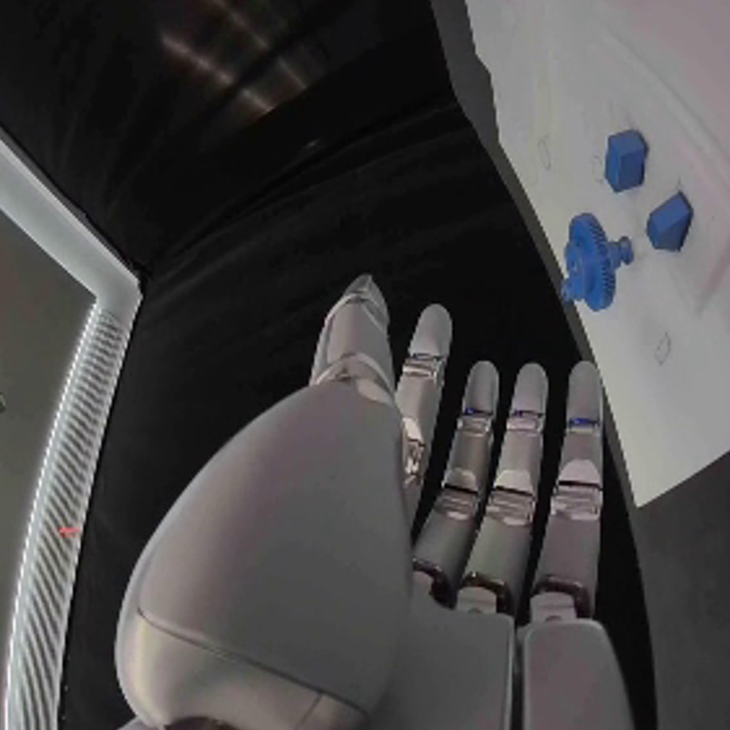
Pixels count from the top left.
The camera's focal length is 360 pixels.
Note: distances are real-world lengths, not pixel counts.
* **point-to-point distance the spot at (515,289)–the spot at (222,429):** 81.0 cm
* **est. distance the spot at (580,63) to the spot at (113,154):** 148.7 cm
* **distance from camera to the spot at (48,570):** 93.6 cm
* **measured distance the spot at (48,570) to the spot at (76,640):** 27.7 cm
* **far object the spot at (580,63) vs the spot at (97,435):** The spot at (97,435)
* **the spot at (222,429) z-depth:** 93.9 cm
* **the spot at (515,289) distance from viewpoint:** 70.6 cm
